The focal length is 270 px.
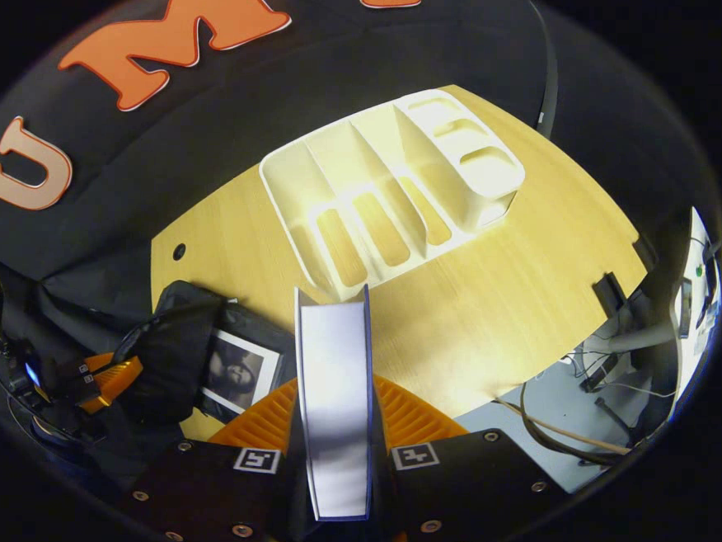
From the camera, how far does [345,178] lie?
1.530 ft

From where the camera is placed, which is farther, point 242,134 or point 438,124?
point 242,134

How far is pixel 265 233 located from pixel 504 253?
48.0cm

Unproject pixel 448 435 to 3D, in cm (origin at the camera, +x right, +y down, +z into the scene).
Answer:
(3.7, 7.1, 8.0)

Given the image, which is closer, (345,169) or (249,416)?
(249,416)

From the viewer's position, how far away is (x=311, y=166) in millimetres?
408

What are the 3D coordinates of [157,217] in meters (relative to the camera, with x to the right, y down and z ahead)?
(-0.607, -0.189, 0.610)

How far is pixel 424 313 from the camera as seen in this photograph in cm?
40.7

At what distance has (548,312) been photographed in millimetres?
349

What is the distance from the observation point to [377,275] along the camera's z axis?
444mm

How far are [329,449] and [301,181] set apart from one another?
17.30 inches

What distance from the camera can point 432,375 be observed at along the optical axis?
0.371m

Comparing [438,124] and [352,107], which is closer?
[438,124]

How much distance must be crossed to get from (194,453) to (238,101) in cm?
61.6

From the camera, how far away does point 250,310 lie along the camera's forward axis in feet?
1.620

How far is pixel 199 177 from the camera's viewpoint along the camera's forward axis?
22.09 inches

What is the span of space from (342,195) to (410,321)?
29.7 centimetres

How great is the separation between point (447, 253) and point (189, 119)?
591 mm

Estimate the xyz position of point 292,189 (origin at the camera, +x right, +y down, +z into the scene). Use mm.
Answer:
(-117, -163, 432)

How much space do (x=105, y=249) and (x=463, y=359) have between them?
1066 mm

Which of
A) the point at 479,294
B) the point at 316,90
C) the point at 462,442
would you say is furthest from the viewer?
the point at 316,90

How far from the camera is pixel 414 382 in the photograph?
0.375 metres

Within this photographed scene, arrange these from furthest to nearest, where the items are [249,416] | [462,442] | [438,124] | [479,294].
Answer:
[479,294] > [438,124] > [249,416] > [462,442]
